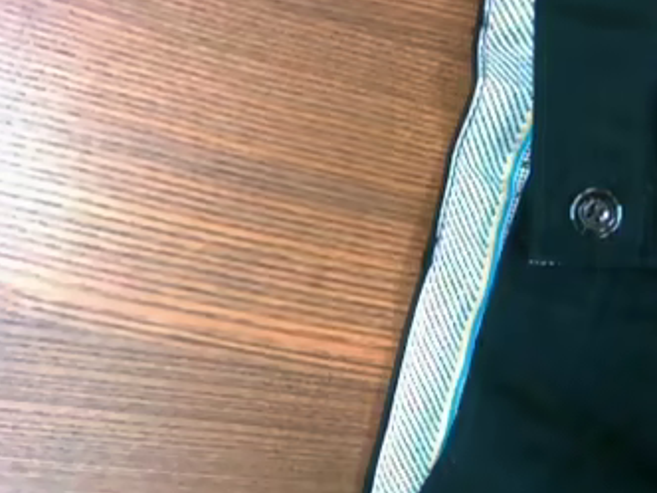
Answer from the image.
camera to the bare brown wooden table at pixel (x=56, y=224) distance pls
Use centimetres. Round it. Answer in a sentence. The bare brown wooden table at pixel (x=56, y=224) appears at a camera distance of 18 centimetres.
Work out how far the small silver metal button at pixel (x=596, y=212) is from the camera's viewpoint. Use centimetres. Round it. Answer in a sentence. The distance from the camera to the small silver metal button at pixel (x=596, y=212) is 20 centimetres.
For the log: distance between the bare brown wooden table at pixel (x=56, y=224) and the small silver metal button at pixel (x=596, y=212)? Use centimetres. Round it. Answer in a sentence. From the bare brown wooden table at pixel (x=56, y=224) to the small silver metal button at pixel (x=596, y=212) it is 16 centimetres.
